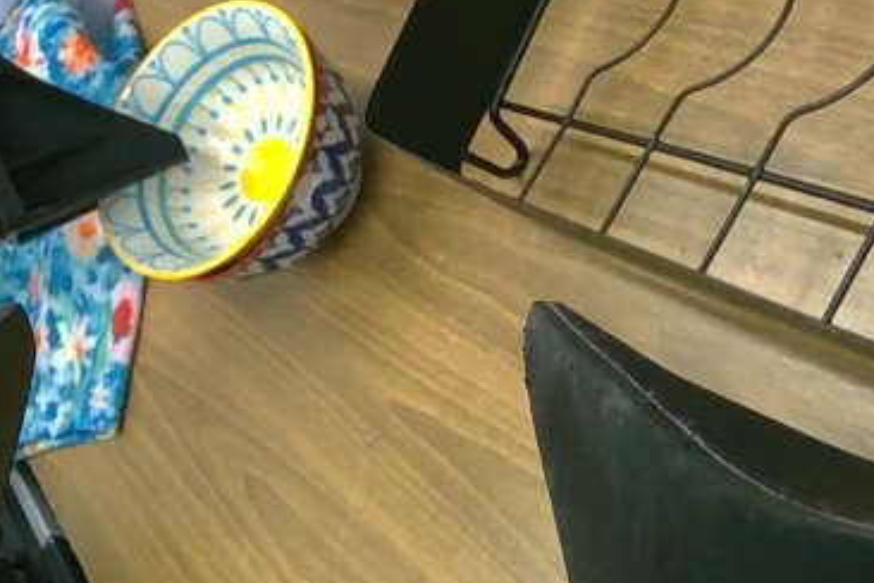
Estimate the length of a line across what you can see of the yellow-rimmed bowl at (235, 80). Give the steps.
Actual span ≈ 12.1 cm
Opposite edges: (230, 1), (230, 275)
Span in the image = 275 - 1 = 274 px
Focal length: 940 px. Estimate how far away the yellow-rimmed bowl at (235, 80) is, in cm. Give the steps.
Distance from the camera = focal length · actual span / span in the image = 940 · 12.1 / 274 = 41.5 cm
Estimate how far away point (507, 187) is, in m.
0.35
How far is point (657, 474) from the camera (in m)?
0.09
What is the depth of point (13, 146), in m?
0.37
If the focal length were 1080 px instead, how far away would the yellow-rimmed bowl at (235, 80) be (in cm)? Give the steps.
Distance from the camera = focal length · actual span / span in the image = 1080 · 12.1 / 274 = 47.7 cm
